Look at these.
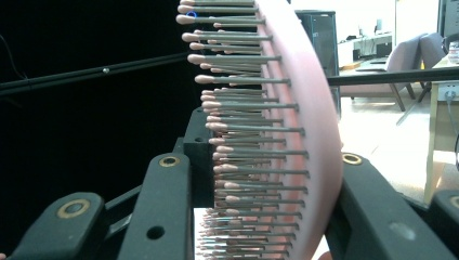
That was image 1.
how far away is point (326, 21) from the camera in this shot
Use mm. Close to 1806 mm.
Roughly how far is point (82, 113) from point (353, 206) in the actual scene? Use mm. 1160 mm
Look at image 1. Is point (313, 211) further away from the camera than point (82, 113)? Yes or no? No.
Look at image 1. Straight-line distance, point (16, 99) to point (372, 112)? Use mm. My estimate is 3443 mm.
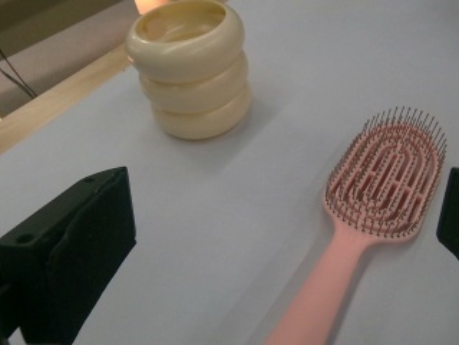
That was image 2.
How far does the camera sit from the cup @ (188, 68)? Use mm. The camera is 250 mm from the cup @ (188, 68).
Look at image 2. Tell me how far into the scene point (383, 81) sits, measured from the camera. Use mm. It's 329 mm away.
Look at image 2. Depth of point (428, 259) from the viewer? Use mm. About 203 mm from the camera.
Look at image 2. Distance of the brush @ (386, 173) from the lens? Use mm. Depth: 241 mm.
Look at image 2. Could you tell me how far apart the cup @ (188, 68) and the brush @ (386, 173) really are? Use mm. approx 179 mm
